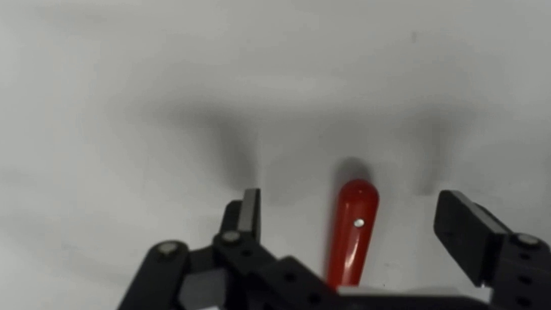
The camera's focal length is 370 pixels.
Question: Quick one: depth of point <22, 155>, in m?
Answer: 0.149 m

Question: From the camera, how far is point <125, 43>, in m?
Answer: 0.137 m

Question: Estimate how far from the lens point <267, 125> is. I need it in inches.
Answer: 5.9 in

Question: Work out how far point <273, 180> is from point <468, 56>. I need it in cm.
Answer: 9.2 cm

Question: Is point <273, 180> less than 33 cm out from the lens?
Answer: Yes

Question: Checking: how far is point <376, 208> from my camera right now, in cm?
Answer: 15.5 cm

